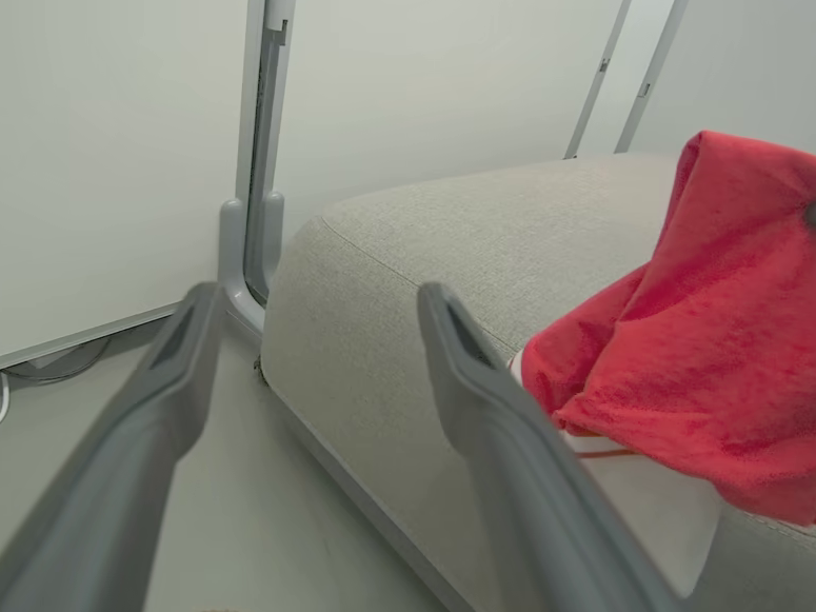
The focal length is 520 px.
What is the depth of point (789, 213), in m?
0.194
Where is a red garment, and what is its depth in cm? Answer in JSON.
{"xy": [701, 364], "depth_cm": 20.2}
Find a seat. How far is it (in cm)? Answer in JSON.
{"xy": [529, 233], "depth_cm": 51.2}
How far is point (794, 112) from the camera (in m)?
1.116
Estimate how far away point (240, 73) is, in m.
0.706
